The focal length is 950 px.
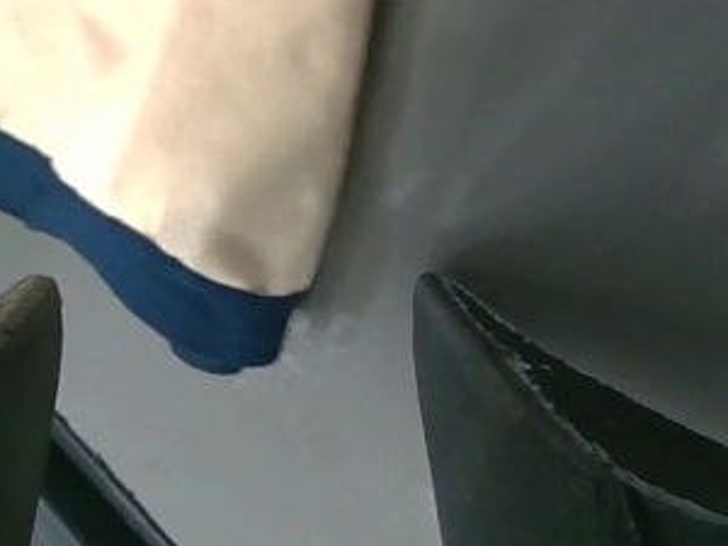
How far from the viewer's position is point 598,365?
0.464ft

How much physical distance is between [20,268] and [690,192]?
0.172m

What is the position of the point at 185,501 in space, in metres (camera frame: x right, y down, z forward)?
(-0.043, 0.054, 0.229)

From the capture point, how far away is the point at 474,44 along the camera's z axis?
0.131 metres

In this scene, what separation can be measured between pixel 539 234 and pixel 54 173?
100mm

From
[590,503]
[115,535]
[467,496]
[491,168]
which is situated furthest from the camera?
[115,535]

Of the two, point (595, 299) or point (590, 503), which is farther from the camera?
point (595, 299)

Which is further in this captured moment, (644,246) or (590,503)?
(644,246)

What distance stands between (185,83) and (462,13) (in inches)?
1.79

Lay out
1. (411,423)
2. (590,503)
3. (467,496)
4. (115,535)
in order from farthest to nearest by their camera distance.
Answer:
(115,535) → (411,423) → (467,496) → (590,503)

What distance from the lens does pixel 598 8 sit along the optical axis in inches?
4.67

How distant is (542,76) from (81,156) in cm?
8.7

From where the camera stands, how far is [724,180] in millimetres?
119

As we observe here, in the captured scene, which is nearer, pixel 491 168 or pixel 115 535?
pixel 491 168

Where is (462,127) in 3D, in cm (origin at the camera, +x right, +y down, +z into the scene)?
(1.4, -2.1, 13.8)

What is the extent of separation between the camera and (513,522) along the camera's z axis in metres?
0.098

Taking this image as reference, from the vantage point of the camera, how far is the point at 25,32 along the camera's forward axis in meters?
0.178

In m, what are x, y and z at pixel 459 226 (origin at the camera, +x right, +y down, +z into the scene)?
(0.014, -0.007, 0.146)

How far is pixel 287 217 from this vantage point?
0.153m

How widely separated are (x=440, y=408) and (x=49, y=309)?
56 millimetres

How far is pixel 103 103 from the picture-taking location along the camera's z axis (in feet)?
0.532

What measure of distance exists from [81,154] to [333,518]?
3.44 inches

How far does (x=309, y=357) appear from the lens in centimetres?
18.1
